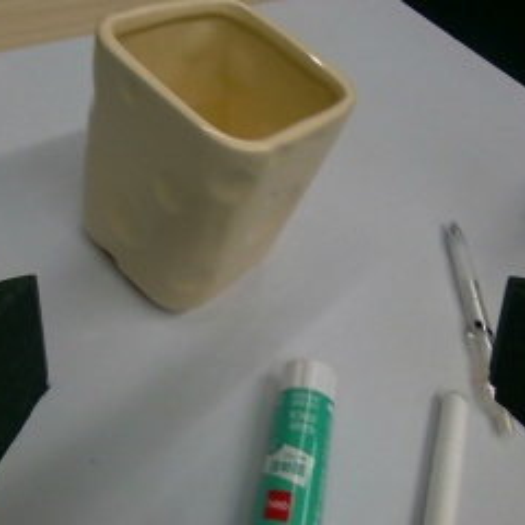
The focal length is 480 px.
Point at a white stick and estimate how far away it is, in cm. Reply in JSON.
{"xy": [447, 460], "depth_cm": 22.0}
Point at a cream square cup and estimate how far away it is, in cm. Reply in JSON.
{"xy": [213, 141], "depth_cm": 15.0}
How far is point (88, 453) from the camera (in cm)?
18.9
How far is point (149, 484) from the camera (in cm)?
18.9
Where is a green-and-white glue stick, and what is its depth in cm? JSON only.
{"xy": [296, 445], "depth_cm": 19.0}
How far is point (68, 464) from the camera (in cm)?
18.5
